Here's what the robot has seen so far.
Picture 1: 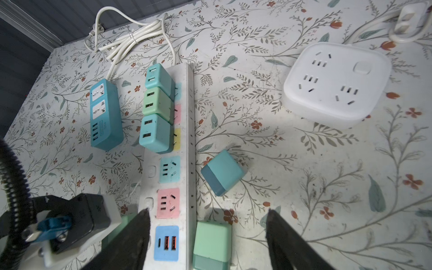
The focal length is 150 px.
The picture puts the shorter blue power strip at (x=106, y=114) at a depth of 30.7 cm.
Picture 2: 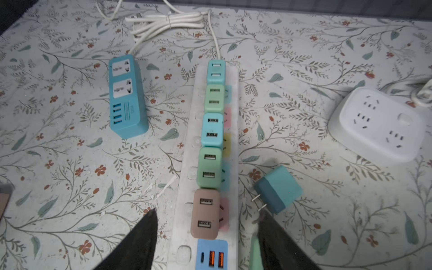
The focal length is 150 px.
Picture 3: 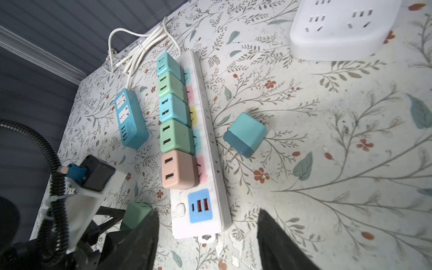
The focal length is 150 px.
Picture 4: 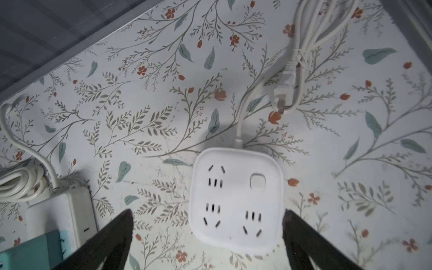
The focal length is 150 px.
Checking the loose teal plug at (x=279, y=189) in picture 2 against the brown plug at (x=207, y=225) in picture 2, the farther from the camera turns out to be the loose teal plug.
